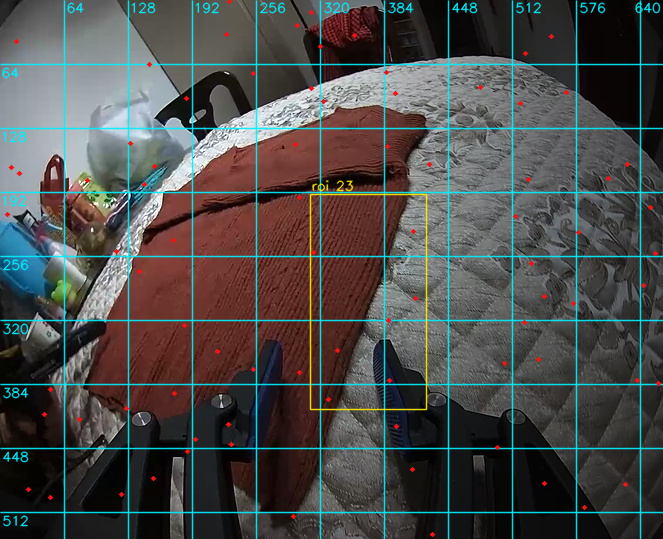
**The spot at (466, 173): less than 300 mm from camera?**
yep

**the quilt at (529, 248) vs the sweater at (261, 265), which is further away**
sweater

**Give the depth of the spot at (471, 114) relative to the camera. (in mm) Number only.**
236

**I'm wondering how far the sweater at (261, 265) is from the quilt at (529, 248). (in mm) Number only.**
173

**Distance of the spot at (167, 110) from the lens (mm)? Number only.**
753

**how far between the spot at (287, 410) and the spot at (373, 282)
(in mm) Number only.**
81

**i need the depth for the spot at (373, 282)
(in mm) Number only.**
150

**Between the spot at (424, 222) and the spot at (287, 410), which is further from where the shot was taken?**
spot at (424, 222)

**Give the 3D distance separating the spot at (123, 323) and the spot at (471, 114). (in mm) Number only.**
434

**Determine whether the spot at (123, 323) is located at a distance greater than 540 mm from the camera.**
nope

